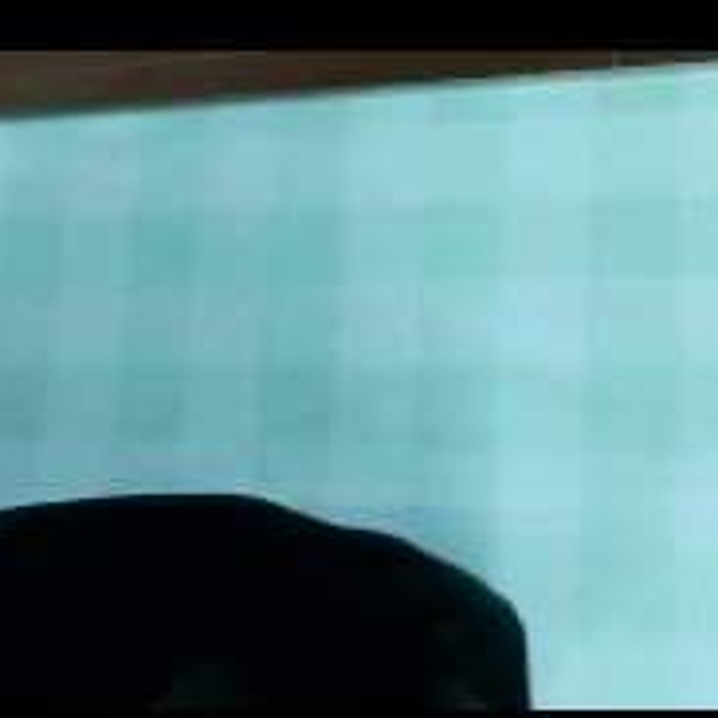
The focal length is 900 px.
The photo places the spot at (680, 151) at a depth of 17 inches.
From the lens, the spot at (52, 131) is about 20 inches away.
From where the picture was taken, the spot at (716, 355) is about 16 inches away.
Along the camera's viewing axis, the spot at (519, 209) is 17 inches out.
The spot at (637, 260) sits 17 inches from the camera.
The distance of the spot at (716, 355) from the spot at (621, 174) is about 4 inches.
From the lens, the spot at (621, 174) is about 17 inches away.
